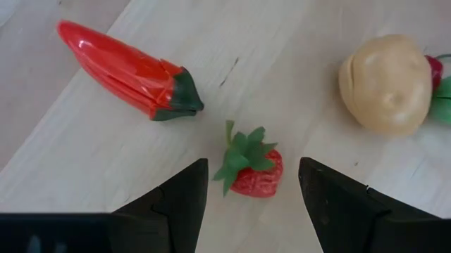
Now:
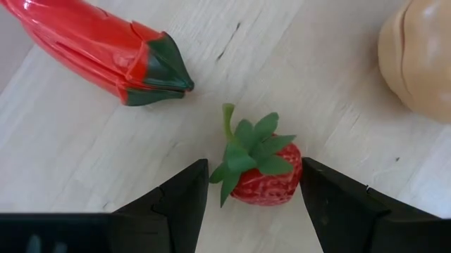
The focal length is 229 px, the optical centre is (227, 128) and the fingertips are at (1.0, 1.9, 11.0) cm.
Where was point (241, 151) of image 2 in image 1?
[238, 154]
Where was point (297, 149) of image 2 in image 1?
[278, 154]
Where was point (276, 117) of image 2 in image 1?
[263, 130]
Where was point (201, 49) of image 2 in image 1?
[208, 77]
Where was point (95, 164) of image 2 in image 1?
[121, 165]
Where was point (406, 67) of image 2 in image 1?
[356, 97]
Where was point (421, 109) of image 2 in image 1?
[371, 126]
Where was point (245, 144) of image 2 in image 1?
[241, 149]
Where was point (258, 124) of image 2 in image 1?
[250, 135]
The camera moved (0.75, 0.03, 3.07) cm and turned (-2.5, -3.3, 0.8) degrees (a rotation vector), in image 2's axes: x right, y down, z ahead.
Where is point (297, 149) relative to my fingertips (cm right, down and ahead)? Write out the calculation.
Match in image 1: (278, 154)
Lens distortion: small
Corrected for the turn = (278, 154) rotated by (2.5, 3.3, -0.8) degrees = (292, 143)
Disparity in y = 143 - 149 = -6 px, too small to triangulate
Depth by eye ~ 9.2 cm
Right of the camera = (x - centre x) * depth / focal length = (297 - 227) * 9.2 / 229 = 2.8 cm
Down from the camera = (y - centre y) * depth / focal length = (149 - 128) * 9.2 / 229 = 0.8 cm
From the fingertips = (right, down, depth) - fingertips = (2.8, 0.8, 9.2) - (1.0, 1.9, 11.0) = (1.8, -1.1, -1.8) cm
Between the fingers? maybe
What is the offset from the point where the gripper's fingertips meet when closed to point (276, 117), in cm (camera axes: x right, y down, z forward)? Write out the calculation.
Match in image 1: (263, 130)
Lens distortion: small
Corrected for the turn = (263, 130) rotated by (2.5, 3.3, -0.8) degrees = (277, 119)
Disparity in y = 119 - 117 = 2 px, too small to triangulate
Depth by eye ~ 9.7 cm
Right of the camera = (x - centre x) * depth / focal length = (276 - 227) * 9.7 / 229 = 2.1 cm
Down from the camera = (y - centre y) * depth / focal length = (117 - 128) * 9.7 / 229 = -0.5 cm
From the fingertips = (right, down, depth) - fingertips = (2.1, -0.5, 9.7) - (1.0, 1.9, 11.0) = (1.1, -2.4, -1.3) cm
Between the fingers? no
